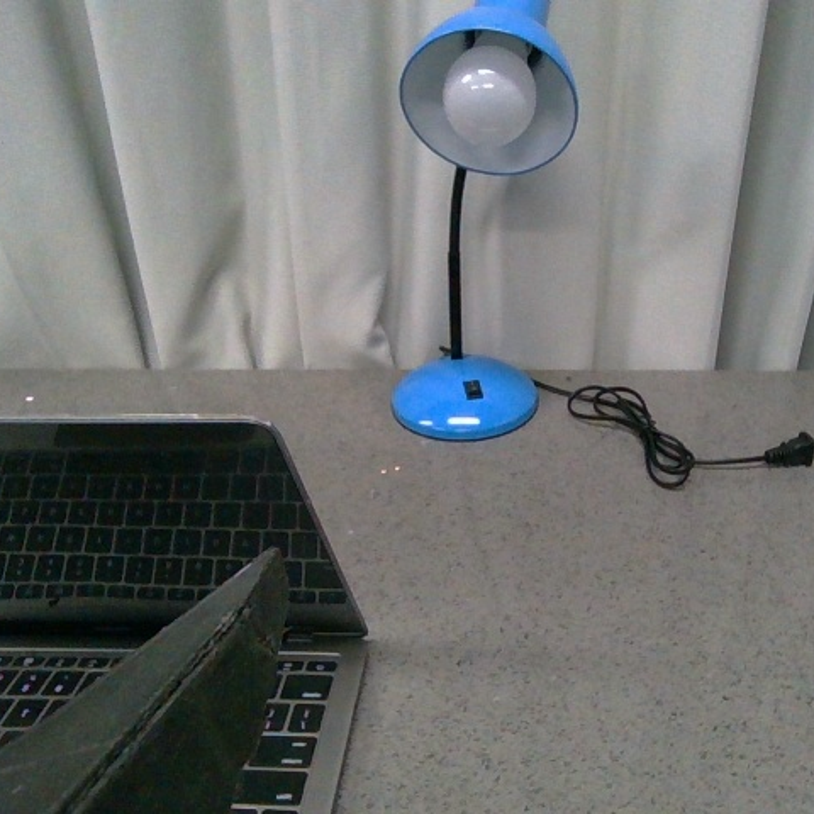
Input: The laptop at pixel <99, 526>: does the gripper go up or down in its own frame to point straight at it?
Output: Shift down.
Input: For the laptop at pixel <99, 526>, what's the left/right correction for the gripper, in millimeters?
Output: It's 184 millimeters left.
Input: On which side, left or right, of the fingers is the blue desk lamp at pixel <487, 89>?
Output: Easy: left.
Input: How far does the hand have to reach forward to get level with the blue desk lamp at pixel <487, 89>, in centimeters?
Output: Roughly 38.2 centimeters ahead of the tips.
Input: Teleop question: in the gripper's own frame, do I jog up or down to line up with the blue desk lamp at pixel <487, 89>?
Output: Move the gripper up.
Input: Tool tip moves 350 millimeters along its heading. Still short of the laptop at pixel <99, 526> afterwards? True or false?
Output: False
